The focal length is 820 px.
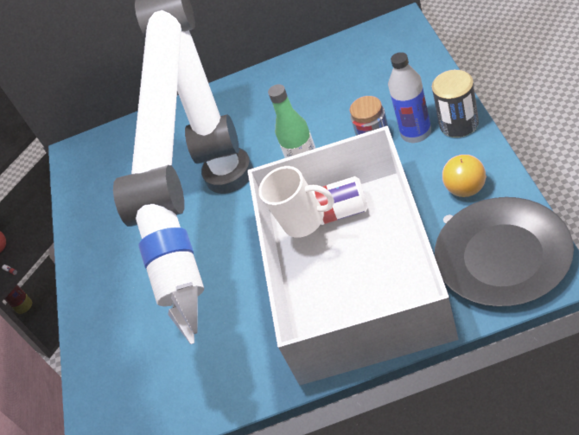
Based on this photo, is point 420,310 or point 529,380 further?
point 420,310

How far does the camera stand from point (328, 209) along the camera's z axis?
1.39m

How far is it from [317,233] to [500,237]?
323 mm

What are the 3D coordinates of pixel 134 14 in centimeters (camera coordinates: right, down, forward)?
(-32.1, -42.0, 169.4)

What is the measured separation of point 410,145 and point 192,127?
41.5 centimetres

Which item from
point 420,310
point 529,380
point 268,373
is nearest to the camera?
point 529,380

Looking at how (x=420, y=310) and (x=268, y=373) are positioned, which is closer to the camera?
(x=420, y=310)

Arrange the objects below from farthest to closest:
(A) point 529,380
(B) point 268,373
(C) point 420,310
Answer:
(B) point 268,373 → (C) point 420,310 → (A) point 529,380

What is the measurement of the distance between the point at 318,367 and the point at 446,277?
0.26m

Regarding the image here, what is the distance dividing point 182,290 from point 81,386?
406mm

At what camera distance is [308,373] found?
128.2cm

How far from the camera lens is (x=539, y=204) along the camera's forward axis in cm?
137.3

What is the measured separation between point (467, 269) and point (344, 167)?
0.981ft

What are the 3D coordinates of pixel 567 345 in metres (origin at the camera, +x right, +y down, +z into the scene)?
(0.268, 0.123, 0.794)

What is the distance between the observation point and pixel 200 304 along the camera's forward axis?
4.799 ft

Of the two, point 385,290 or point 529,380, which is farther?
point 385,290

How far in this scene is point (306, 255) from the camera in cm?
146.3

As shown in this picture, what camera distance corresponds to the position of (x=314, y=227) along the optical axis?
4.617 ft

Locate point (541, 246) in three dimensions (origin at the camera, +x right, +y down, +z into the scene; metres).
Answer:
(0.411, 0.047, 1.339)

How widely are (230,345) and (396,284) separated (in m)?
0.30

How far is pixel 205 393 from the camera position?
52.87 inches

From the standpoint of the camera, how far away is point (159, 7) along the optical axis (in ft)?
4.63

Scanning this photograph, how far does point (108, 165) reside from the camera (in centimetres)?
177.5
